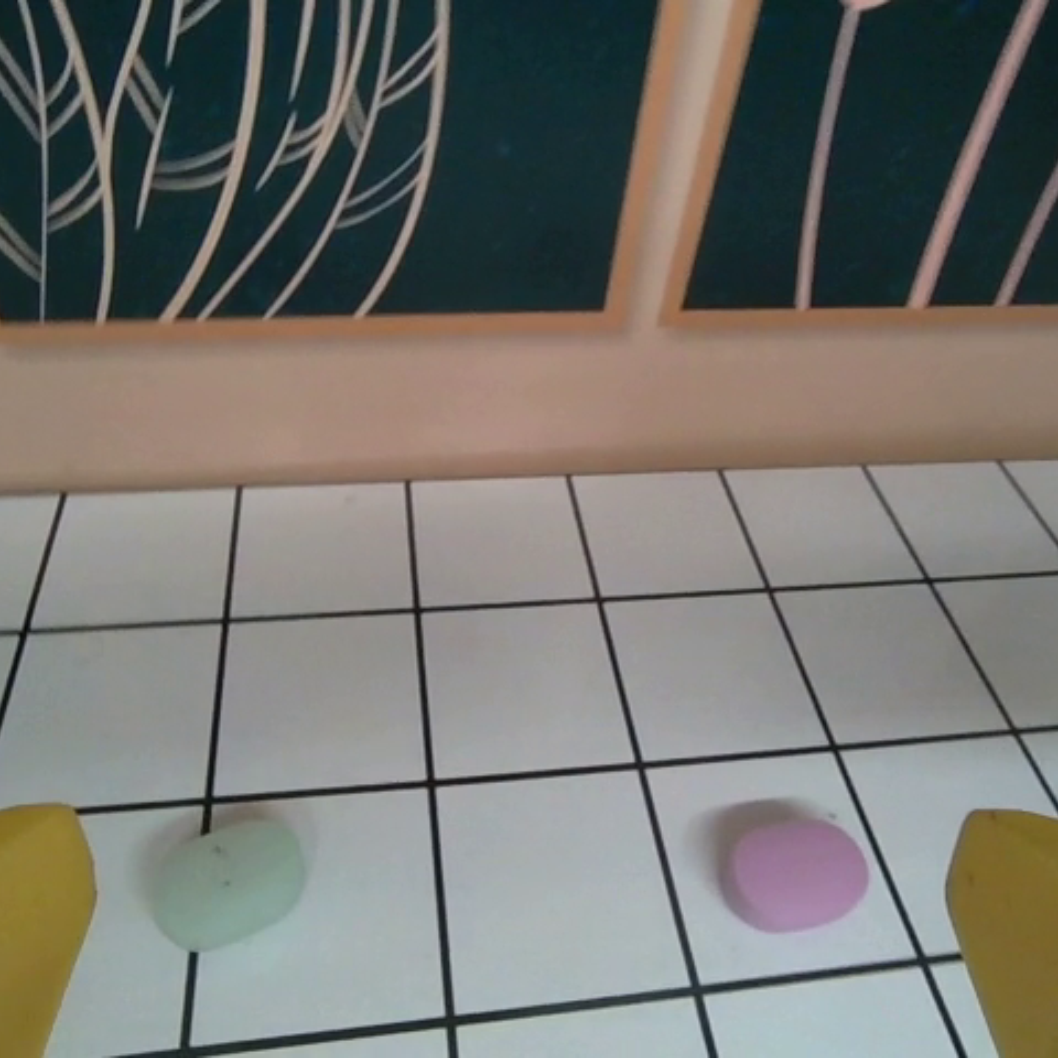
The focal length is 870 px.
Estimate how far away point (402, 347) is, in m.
0.472
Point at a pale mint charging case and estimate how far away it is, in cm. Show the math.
Pixel: (225, 882)
Edge pixels: (150, 913), (305, 855)
Size in the image = √((305 - 150)² + (913 - 855)²) = 165 px
True size ≈ 6.1 cm
Distance from the camera = focal length × true size / size in the image = 870 × 6.1 / 165 = 32.2 cm
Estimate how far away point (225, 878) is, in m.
0.341
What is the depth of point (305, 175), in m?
0.398
